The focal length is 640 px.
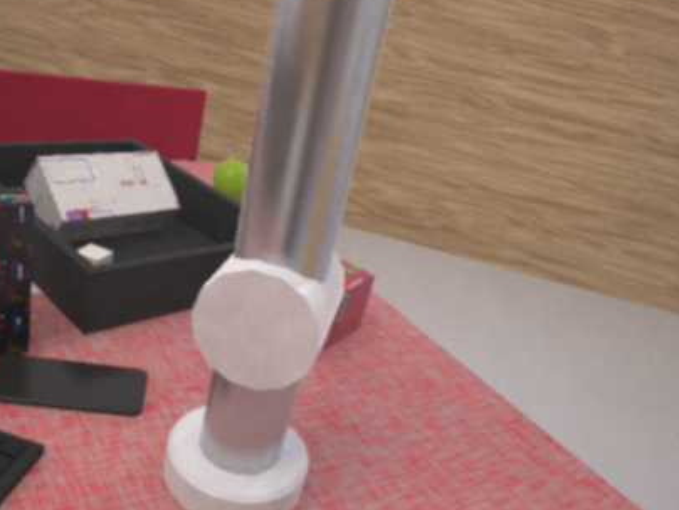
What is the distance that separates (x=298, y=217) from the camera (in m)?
0.410

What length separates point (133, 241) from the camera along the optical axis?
34.91 inches

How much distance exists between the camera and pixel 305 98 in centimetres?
38.2

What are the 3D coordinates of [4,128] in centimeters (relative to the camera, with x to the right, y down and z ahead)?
(-62.2, -23.5, 116.1)

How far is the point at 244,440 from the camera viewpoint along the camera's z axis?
1.570ft

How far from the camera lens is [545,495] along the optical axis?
2.055ft

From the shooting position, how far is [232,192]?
1.120m

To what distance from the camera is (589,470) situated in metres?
0.683

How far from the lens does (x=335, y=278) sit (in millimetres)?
478

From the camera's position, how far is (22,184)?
3.096 feet
